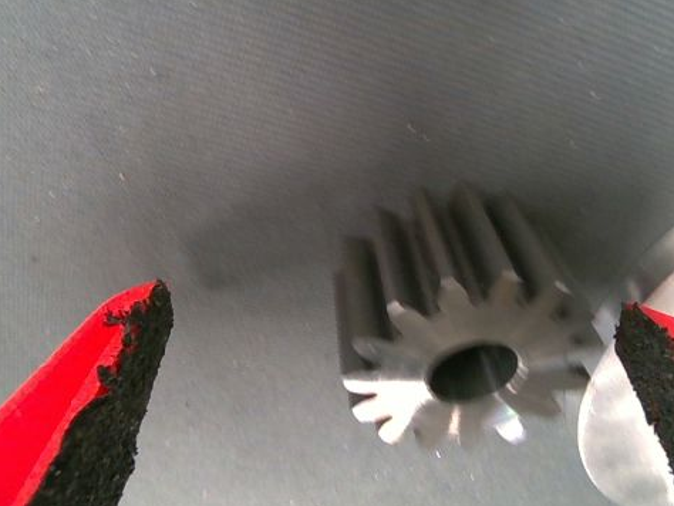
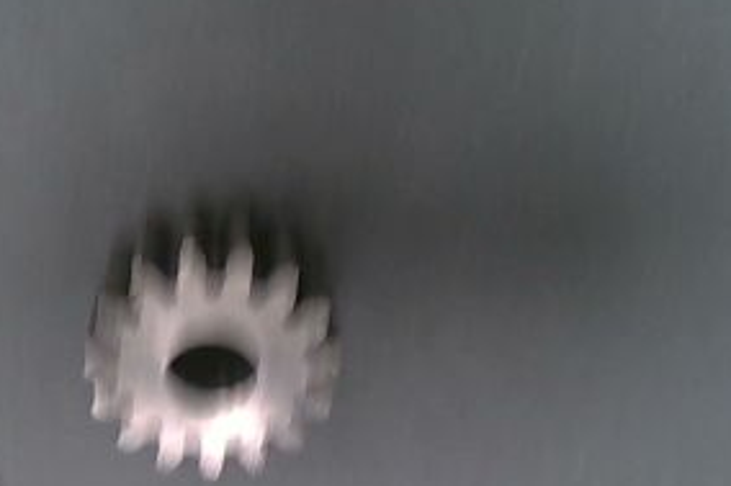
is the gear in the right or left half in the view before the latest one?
right
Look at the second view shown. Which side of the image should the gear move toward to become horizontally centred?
right
